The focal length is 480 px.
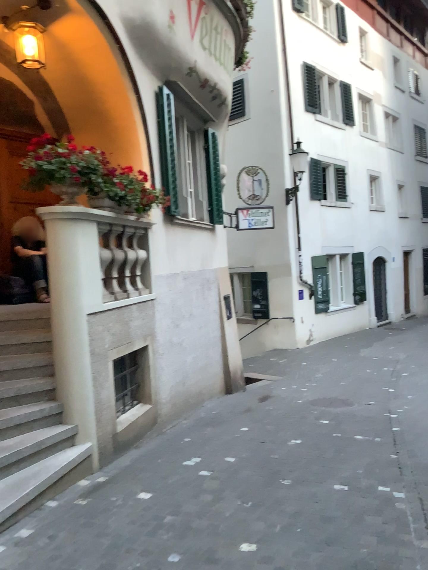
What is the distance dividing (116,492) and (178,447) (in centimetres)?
117

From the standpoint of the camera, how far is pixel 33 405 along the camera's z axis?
3.91 m

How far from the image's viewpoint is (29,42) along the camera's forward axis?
4.13m

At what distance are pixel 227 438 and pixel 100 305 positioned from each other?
1.94m

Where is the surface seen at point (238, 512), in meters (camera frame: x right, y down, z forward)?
(0.17, 1.59, 3.25)

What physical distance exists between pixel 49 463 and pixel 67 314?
46.8 inches

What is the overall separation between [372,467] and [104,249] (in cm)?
318

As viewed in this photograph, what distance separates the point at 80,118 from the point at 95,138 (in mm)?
233

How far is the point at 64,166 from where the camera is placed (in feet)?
12.8

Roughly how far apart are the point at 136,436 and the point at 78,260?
1953 mm

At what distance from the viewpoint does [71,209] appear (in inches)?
158

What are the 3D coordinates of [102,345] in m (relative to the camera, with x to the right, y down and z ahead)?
(-1.01, 0.61, 4.36)

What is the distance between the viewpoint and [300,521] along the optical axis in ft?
10.3

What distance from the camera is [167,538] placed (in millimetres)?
2879

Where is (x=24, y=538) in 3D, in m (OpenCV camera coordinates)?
(-1.14, 1.58, 2.88)

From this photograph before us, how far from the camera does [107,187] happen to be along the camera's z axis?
4.39m

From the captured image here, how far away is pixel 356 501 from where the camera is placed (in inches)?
136

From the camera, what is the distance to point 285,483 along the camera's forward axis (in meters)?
3.76
